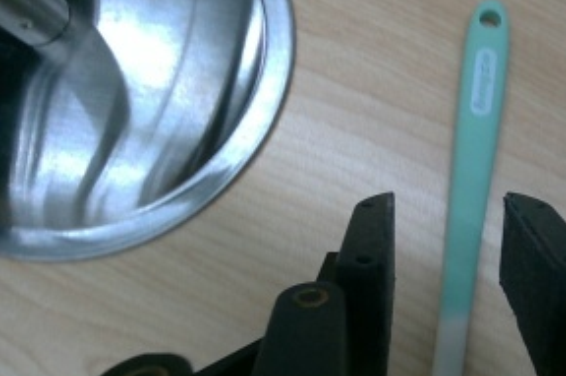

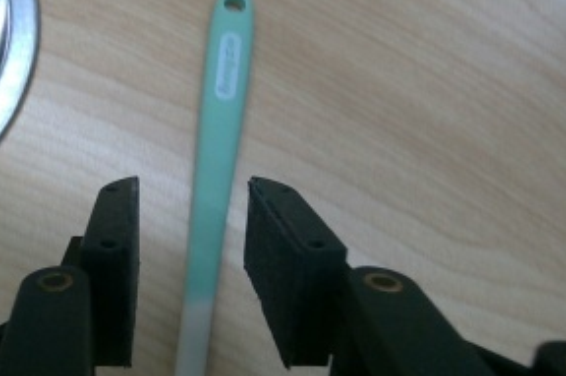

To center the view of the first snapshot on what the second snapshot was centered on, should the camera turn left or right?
right

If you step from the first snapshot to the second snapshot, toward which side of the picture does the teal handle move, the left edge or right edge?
left edge

